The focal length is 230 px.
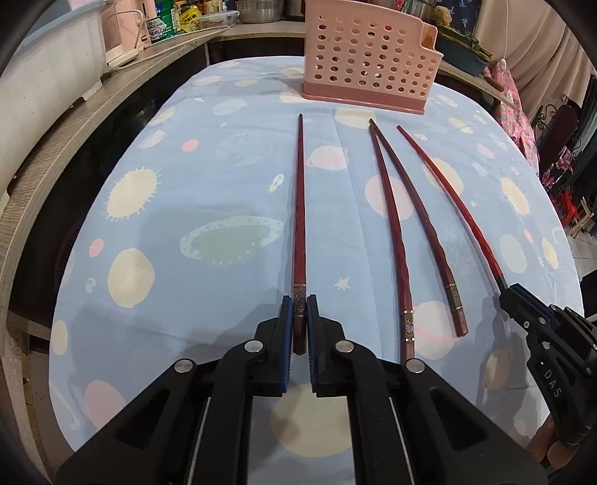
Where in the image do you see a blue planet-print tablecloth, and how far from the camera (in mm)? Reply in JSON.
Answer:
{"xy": [187, 209], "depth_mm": 169}

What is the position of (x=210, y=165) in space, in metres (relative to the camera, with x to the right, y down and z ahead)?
(-0.083, -0.071, 0.193)

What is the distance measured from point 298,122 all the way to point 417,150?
13.6 centimetres

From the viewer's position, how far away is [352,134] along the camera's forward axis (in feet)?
0.730

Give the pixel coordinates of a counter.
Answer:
(75, 123)

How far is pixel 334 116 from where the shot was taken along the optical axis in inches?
9.41

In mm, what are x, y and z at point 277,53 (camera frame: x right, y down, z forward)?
(-68, -593, 542)

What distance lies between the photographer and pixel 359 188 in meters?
0.184

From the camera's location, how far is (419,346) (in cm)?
12.5

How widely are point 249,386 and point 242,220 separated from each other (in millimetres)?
124

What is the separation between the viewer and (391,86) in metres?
0.238

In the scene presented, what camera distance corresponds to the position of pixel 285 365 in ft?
0.228

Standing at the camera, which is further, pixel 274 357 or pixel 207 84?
pixel 207 84

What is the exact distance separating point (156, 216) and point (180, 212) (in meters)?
0.023

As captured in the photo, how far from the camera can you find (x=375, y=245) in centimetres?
16.0

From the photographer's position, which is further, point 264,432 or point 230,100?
point 230,100

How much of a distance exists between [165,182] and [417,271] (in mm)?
227

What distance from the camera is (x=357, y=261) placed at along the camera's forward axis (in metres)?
0.153

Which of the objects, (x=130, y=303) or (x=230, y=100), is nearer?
(x=130, y=303)

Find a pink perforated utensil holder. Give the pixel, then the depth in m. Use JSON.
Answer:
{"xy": [368, 56], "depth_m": 0.204}
